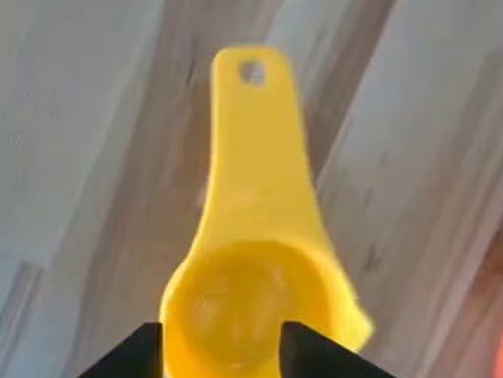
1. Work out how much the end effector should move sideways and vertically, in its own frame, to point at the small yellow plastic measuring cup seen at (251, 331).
Right by 0.017 m, down by 0.040 m.
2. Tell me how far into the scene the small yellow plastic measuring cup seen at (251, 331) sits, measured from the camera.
0.200 m.
